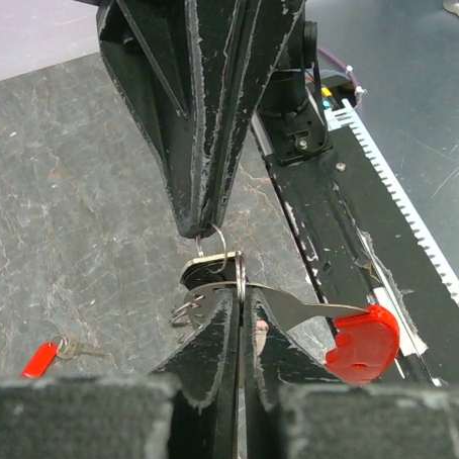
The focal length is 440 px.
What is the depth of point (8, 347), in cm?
44.6
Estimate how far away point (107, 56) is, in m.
0.154
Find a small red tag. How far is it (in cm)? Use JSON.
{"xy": [46, 354], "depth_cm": 43.3}
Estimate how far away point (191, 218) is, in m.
0.144
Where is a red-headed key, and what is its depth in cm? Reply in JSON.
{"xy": [361, 358], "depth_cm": 19.1}
